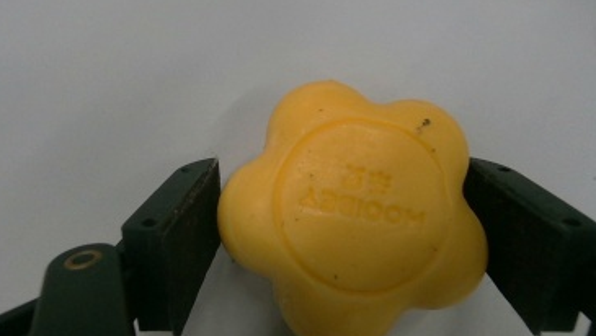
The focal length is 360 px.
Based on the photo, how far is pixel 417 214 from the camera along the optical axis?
6.6 centimetres

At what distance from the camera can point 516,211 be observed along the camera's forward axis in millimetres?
72

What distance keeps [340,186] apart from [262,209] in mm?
15

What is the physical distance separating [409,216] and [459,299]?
2.2 centimetres

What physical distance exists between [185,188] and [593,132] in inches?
5.21

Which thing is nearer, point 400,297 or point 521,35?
point 400,297

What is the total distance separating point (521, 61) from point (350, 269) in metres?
0.107

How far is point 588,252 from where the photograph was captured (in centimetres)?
6.3

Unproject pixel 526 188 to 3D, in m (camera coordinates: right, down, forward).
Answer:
(0.049, 0.004, 0.076)

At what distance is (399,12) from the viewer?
0.126 meters

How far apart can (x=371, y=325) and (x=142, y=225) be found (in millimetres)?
46

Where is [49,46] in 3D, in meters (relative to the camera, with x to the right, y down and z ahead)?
(-0.086, -0.042, 0.122)

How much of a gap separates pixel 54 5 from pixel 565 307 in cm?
17.1

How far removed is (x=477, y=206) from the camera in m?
0.084

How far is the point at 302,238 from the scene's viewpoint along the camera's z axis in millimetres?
65

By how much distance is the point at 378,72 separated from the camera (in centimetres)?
12.1

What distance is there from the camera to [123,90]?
11.9 centimetres

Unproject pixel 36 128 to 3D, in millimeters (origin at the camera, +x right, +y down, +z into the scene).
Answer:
(-86, -13, 116)

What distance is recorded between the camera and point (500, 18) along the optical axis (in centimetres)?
12.6

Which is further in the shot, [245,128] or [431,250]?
[245,128]
